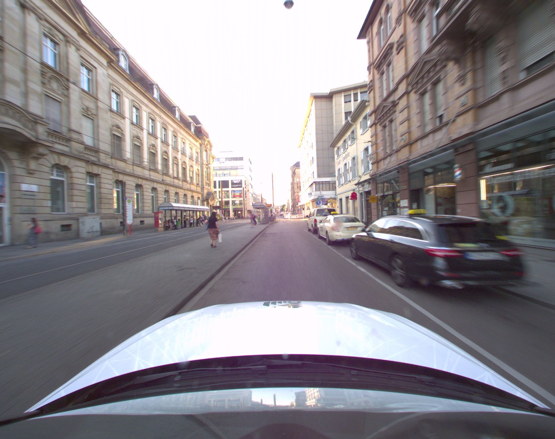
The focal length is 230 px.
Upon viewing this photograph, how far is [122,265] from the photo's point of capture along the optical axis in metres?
6.68

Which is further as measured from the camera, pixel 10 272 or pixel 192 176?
pixel 192 176

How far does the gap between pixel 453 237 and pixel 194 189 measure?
45.8 meters

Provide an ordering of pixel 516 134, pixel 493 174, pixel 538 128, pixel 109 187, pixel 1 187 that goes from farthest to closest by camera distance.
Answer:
pixel 109 187, pixel 1 187, pixel 493 174, pixel 516 134, pixel 538 128

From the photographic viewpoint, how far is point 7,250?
1212cm

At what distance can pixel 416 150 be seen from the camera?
40.0 feet

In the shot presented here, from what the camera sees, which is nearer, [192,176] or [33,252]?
[33,252]

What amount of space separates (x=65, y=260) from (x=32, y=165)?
11.2 m

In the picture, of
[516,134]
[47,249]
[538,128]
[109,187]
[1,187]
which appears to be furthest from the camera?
[109,187]

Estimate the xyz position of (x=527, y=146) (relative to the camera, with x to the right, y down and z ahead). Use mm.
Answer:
(8582, -2492, 7859)

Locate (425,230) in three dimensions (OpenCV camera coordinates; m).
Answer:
(2.78, 0.19, 4.35)

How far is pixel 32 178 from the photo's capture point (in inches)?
592

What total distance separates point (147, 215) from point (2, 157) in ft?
51.2

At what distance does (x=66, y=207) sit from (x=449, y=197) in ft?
82.3

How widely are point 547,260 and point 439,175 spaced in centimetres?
540

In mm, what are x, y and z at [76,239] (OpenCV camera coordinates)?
(-14715, 1452, 17243)

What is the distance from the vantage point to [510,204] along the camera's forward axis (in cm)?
717

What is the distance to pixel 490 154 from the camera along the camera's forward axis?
26.6 ft

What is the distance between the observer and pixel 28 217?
1467cm

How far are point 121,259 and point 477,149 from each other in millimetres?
13170

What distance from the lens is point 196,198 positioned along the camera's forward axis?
152 feet

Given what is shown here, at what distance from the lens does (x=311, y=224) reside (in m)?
18.4

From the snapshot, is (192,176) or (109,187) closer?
(109,187)
